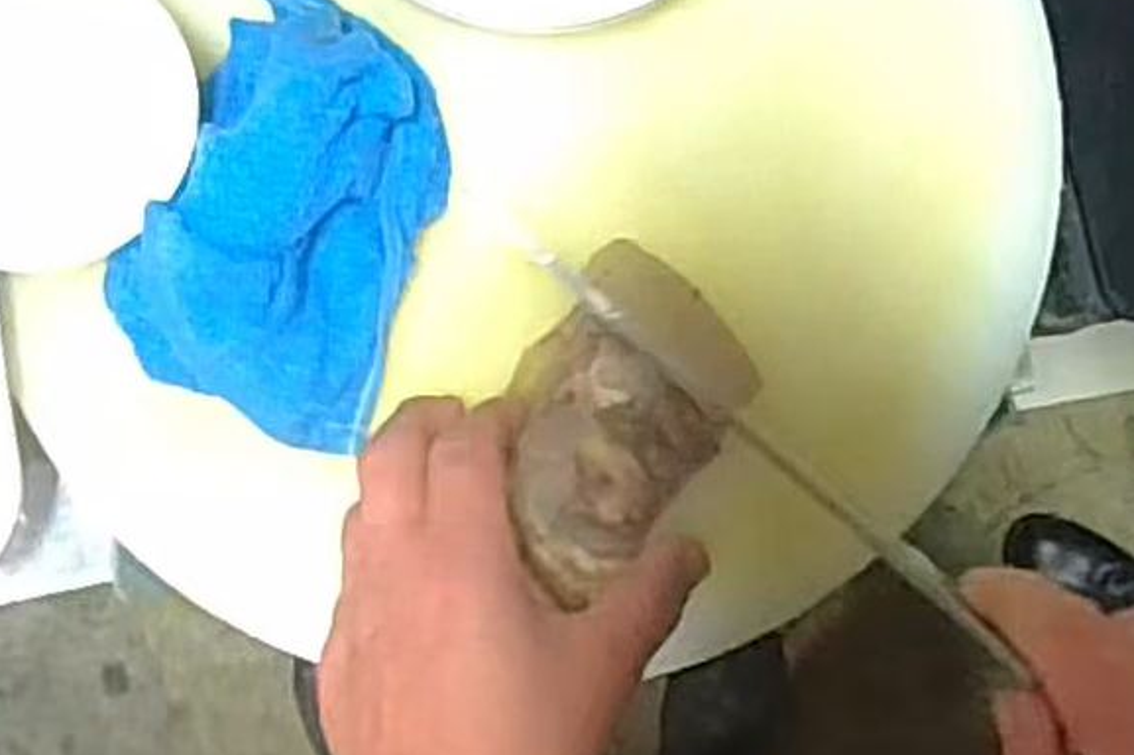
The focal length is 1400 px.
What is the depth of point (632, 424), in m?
0.476
